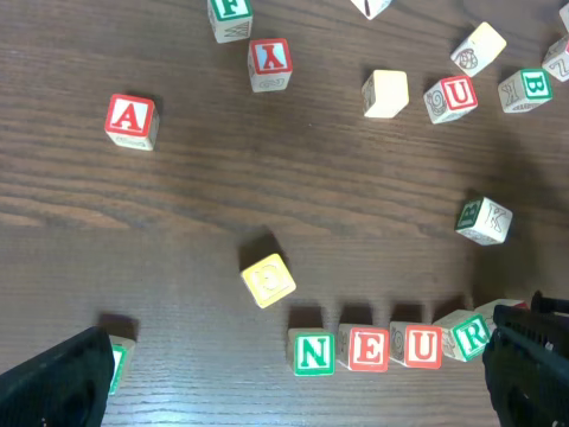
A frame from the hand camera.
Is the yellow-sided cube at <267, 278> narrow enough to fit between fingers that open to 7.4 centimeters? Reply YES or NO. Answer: YES
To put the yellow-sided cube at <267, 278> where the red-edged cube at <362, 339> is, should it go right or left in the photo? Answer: right
